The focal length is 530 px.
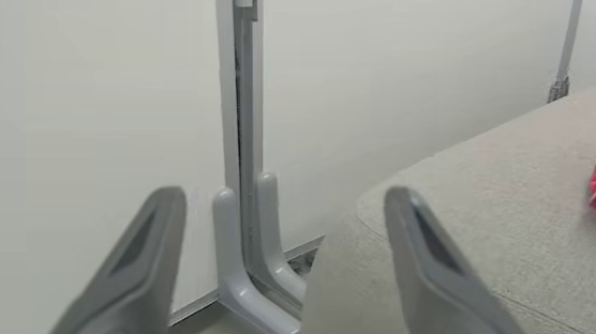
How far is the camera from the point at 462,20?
3.486 feet

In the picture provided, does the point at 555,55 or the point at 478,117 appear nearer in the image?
the point at 478,117

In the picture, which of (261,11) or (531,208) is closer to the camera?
(531,208)

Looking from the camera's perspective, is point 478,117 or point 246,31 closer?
point 246,31

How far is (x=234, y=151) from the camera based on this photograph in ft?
2.462

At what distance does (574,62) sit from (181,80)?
1269mm

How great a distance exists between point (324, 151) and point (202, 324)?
1.143ft

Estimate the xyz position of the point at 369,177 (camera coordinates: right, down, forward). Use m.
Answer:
(0.137, 0.019, 1.005)

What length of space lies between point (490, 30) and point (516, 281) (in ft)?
2.922

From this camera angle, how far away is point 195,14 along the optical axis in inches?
25.05

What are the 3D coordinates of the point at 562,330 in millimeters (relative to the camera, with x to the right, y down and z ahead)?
(178, 110, 351)

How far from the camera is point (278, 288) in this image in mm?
839

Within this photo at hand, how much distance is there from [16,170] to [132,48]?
0.592ft

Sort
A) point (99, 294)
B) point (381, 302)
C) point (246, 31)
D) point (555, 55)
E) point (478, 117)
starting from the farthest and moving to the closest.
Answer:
point (555, 55)
point (478, 117)
point (246, 31)
point (381, 302)
point (99, 294)

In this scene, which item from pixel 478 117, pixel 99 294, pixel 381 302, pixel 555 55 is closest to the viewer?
pixel 99 294

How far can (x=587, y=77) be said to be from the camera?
1471 millimetres

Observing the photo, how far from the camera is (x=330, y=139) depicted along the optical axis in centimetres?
89.1

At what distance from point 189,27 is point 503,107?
0.939 metres

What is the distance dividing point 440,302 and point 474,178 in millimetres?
462

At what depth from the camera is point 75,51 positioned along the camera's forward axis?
549 mm

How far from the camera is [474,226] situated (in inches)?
17.41

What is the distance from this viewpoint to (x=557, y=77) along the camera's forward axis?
4.911 feet

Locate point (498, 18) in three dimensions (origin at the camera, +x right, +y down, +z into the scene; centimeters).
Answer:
(44.7, -33.0, 115.7)
